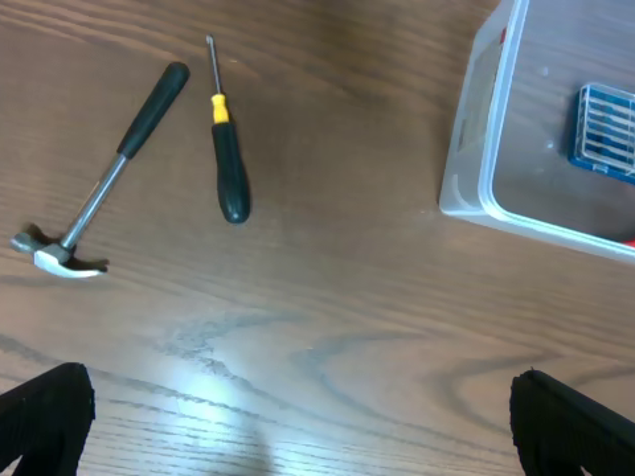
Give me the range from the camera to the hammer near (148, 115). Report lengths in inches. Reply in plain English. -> The hammer near (148, 115) is at a depth of 12.7 in.
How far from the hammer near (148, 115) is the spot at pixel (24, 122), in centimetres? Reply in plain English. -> Taking depth into account, the spot at pixel (24, 122) and the hammer near (148, 115) are 9.5 cm apart.
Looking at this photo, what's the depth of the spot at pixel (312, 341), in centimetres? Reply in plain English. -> From the lens, the spot at pixel (312, 341) is about 33.9 cm away.
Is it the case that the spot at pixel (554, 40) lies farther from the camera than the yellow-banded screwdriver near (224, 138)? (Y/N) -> Y
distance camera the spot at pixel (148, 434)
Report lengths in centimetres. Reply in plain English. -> The z-distance from the camera to the spot at pixel (148, 434) is 32.2 cm.
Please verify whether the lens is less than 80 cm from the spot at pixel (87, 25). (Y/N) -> Y
